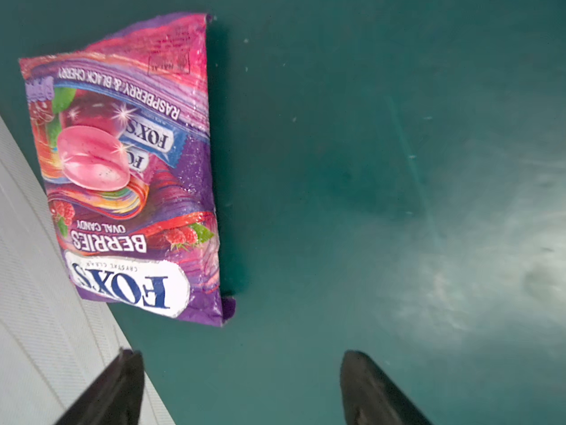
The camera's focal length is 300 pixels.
Question: Please determine how far apart point x=424, y=401 and point x=229, y=333 are. I need it in mm.
Answer: 108 millimetres

Question: Please determine how far apart point x=287, y=156 and point x=355, y=214 are. I need it in mm.
Answer: 40 millimetres

Question: Please determine how far apart point x=9, y=1 and point x=506, y=167 are. I need it in mm.
Answer: 278 millimetres

